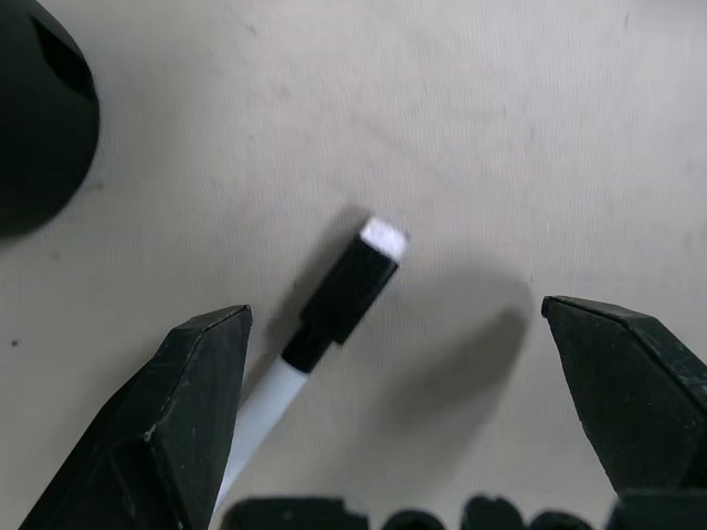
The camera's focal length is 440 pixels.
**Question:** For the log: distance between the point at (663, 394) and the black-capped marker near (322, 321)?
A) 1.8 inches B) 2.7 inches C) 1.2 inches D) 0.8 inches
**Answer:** B) 2.7 inches

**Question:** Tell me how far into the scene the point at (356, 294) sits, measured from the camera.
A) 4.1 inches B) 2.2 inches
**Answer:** A) 4.1 inches

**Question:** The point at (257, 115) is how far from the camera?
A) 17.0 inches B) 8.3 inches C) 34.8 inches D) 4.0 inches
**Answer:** D) 4.0 inches

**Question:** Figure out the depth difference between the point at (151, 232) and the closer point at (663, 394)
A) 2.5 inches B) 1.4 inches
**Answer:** B) 1.4 inches

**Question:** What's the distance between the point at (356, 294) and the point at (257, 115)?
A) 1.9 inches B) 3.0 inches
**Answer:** A) 1.9 inches

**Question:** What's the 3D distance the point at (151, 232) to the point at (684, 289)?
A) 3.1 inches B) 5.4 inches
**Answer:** B) 5.4 inches

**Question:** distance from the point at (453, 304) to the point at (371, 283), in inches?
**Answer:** 0.8 inches

